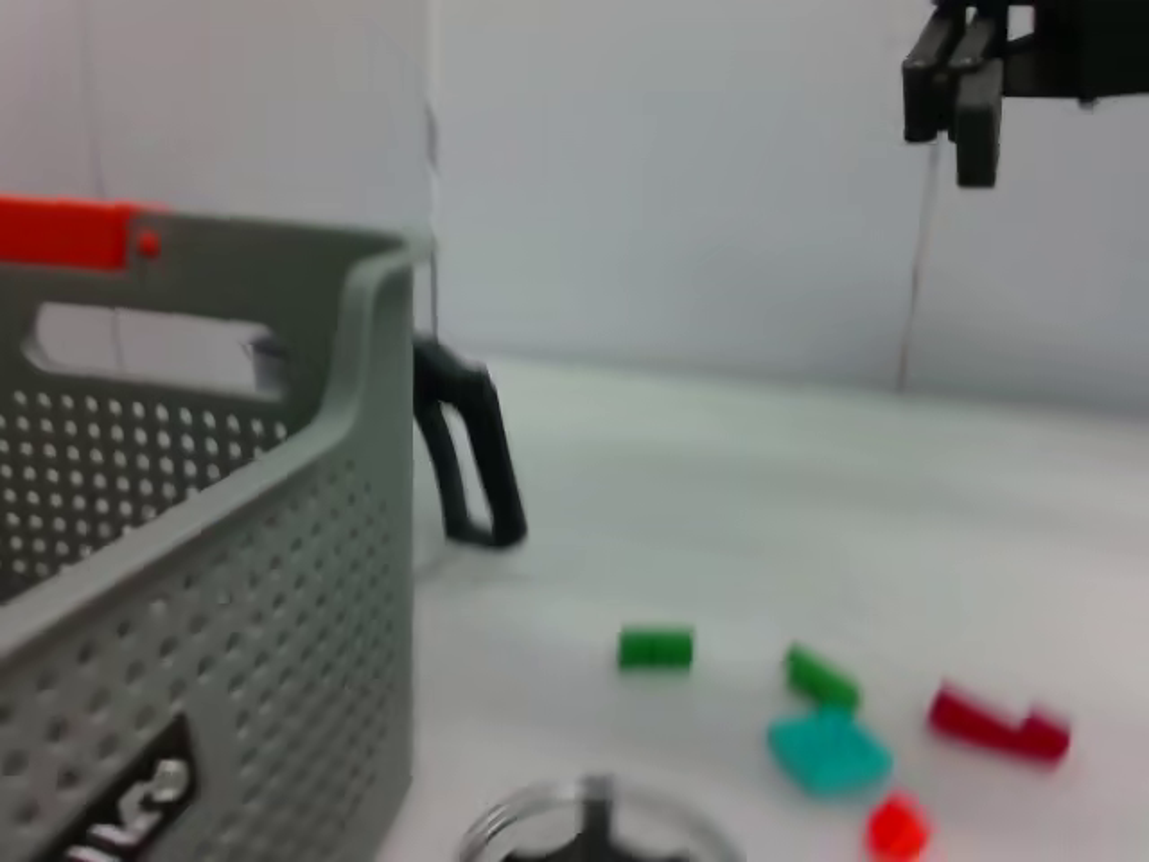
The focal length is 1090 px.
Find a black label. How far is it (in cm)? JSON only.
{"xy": [153, 791], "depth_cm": 22.5}
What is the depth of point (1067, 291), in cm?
80.2
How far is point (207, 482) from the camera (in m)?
0.409
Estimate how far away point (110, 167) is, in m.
0.554
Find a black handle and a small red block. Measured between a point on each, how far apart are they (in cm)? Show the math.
Black handle: at (444, 381), depth: about 49.9 cm
Small red block: at (900, 830), depth: about 35.1 cm
Offset across the image: about 22.1 cm
Depth offset = 49.9 - 35.1 = 14.8 cm
Distance = sqrt(offset across the image^2 + depth offset^2) = sqrt(22.1^2 + 14.8^2) = 26.6 cm
